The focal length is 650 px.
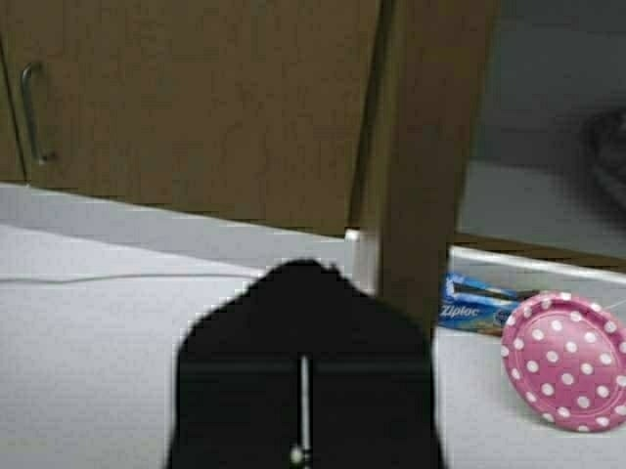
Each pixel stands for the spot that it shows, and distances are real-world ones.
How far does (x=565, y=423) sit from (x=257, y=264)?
1.689ft

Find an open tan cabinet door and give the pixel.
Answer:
(430,147)

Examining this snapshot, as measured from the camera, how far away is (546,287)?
98.4 centimetres

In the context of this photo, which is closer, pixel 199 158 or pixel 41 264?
pixel 199 158

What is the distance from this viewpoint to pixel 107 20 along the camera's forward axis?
1.969 ft

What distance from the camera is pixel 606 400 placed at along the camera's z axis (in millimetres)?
882

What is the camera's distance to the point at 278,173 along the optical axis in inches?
25.65

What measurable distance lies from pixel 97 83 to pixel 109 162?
8.4 centimetres

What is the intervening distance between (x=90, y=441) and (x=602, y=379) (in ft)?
2.222

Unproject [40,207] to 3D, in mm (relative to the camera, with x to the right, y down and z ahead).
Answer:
(-503, -84, 1142)

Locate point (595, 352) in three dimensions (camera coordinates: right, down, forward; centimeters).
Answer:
(37.9, 13.7, 92.0)

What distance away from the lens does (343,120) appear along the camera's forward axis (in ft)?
2.005

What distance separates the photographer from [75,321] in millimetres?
962

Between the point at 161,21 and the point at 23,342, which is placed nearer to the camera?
the point at 161,21

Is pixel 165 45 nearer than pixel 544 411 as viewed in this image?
Yes

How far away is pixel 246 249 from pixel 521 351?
1.477 feet

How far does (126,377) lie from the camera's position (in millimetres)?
877

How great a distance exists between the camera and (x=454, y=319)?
97.3 cm
